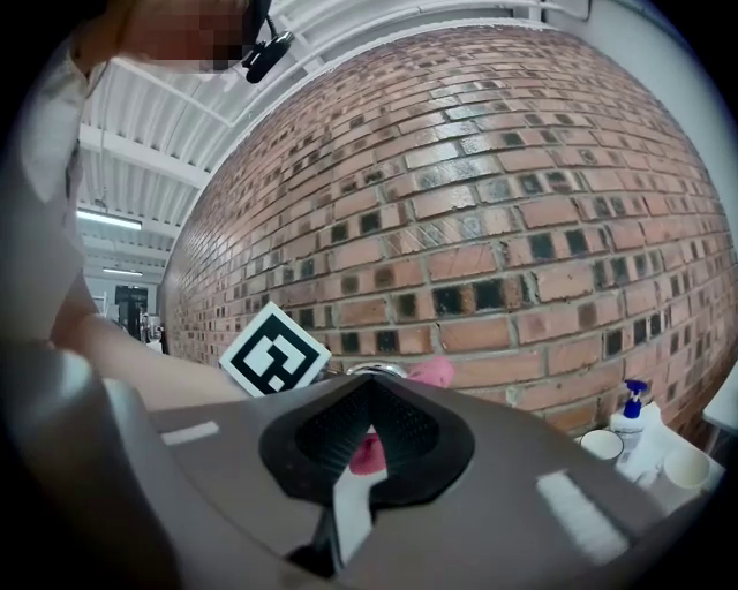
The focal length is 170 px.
### What's the distance from my viewpoint to the spot at (384,370)? No need to be exact. Use a full sentence.
The spot at (384,370) appears at a camera distance of 227 millimeters.

### How far is the spot at (474,356) away from the spot at (432,318)? No need to be exact. Use a full sentence.
A string stretched from the spot at (474,356) to the spot at (432,318) would measure 94 millimeters.

### Which one is farther, camera-wise: the spot at (432,318) or the spot at (348,259)? Use a full sentence.
Comparing how far the spot at (432,318) and the spot at (348,259) are from the camera, the farther is the spot at (348,259).

